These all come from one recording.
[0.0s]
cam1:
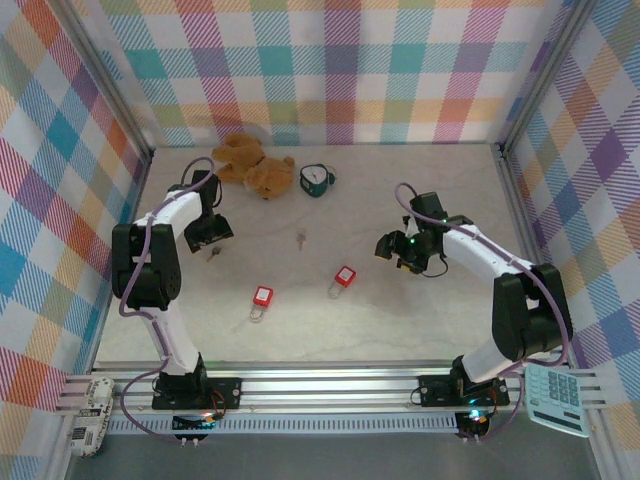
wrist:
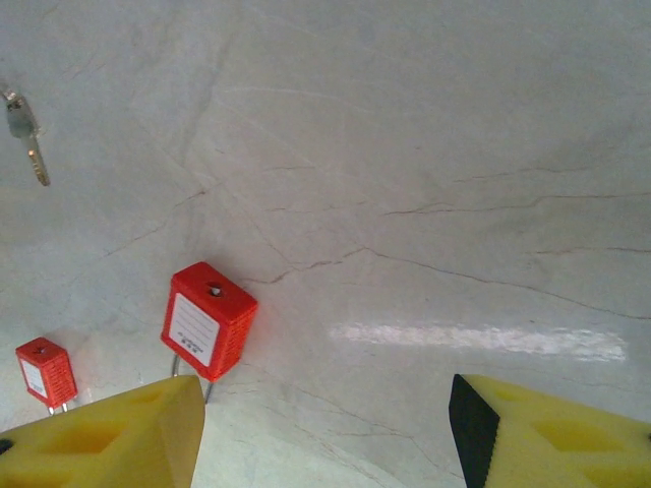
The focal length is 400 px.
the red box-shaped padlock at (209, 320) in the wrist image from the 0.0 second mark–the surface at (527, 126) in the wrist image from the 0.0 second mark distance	5.7 inches
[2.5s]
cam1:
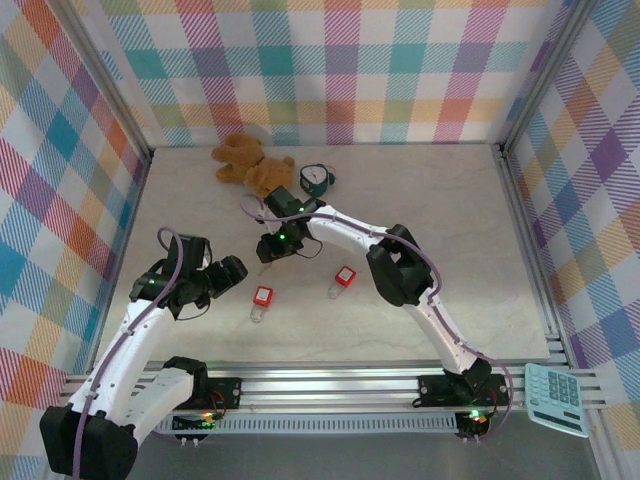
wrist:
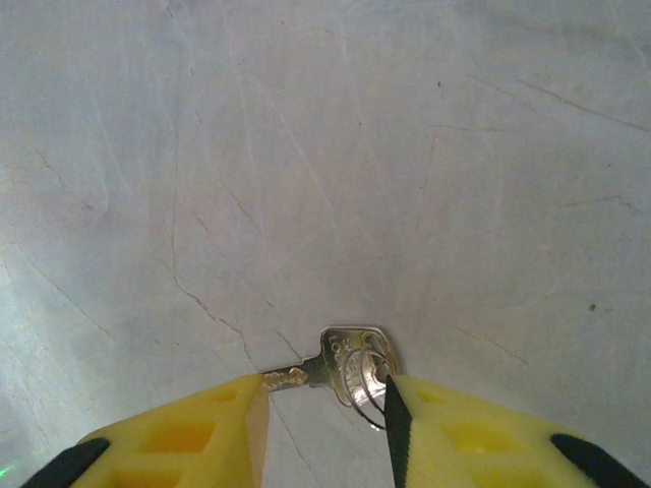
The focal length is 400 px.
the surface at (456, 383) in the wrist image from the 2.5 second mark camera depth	4.1 inches
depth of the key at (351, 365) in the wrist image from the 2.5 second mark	4.7 inches
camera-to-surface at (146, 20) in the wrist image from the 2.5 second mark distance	5.7 inches
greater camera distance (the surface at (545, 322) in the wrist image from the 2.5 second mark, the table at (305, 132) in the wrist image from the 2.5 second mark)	the table at (305, 132) in the wrist image from the 2.5 second mark
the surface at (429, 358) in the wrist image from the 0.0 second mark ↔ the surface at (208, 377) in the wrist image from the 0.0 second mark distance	4.3 inches
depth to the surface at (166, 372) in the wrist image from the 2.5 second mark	6.3 inches
